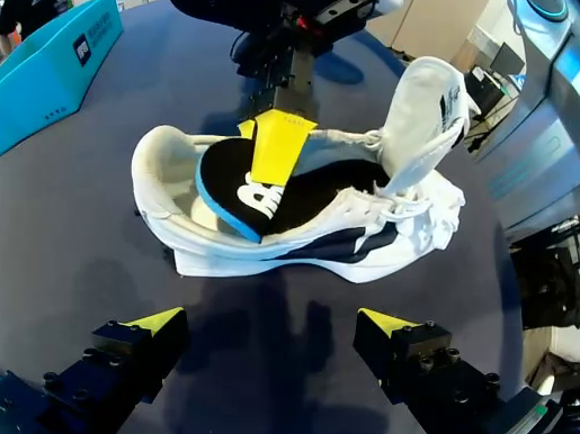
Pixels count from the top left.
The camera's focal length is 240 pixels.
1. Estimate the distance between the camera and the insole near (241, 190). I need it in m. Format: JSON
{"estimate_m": 0.116}
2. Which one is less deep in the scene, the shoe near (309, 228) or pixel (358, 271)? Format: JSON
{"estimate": "shoe near (309, 228)"}
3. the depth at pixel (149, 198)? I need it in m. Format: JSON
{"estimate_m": 0.107}
